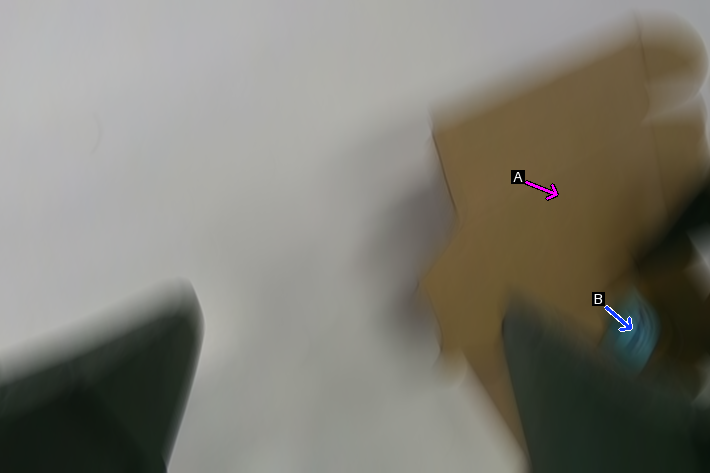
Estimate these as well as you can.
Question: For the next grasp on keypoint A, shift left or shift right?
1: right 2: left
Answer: 1

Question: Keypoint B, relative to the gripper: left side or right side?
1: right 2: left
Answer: 1

